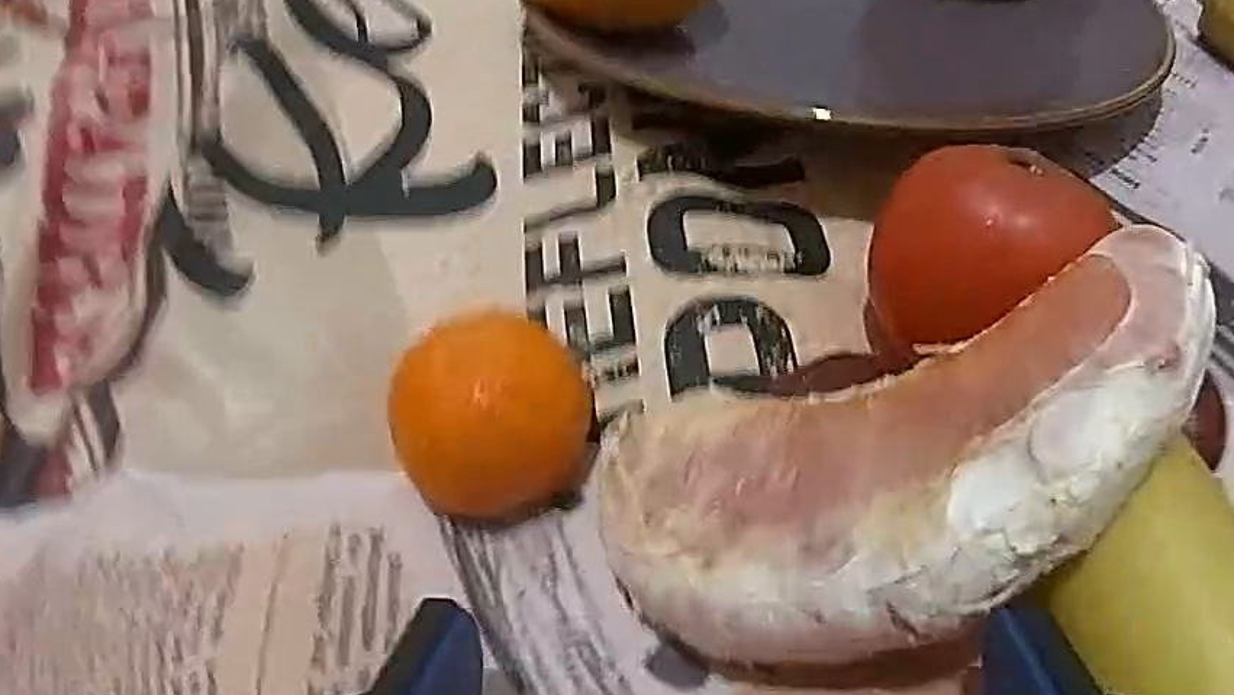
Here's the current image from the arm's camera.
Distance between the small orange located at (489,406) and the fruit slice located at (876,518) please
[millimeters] About 69 millimeters
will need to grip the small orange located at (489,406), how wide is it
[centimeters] About 3.6 centimeters
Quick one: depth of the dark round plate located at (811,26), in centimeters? About 25.2 centimeters
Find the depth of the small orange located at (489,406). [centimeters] About 14.9 centimeters
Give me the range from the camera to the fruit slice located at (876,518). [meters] About 0.121 meters
